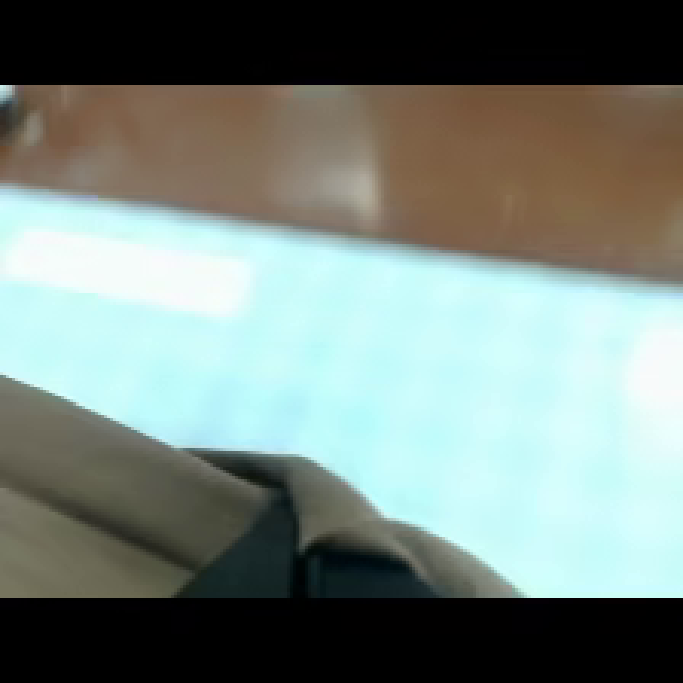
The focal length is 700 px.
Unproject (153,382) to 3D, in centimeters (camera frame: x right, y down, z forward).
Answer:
(-13.6, 0.3, 66.5)

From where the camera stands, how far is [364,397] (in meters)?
0.639

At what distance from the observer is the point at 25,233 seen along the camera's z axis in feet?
2.508

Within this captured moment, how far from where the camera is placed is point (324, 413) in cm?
63.6

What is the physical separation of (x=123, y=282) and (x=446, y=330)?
332mm

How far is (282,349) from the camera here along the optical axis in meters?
0.669

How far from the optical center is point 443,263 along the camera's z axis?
697mm

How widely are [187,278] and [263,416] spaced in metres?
0.177

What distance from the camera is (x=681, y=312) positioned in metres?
0.641

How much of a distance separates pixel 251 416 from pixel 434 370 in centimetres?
17.4

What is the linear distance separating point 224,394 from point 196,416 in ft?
0.106

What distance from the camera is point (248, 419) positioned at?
0.638 metres

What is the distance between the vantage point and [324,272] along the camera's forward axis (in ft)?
2.310

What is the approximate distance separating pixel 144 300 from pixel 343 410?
237 millimetres

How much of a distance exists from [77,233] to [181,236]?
0.117 m

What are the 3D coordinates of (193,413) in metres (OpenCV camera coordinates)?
(-0.095, 0.031, 0.645)

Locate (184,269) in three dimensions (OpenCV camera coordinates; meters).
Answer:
(-0.116, -0.114, 0.723)

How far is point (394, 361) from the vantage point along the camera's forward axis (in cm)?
65.3
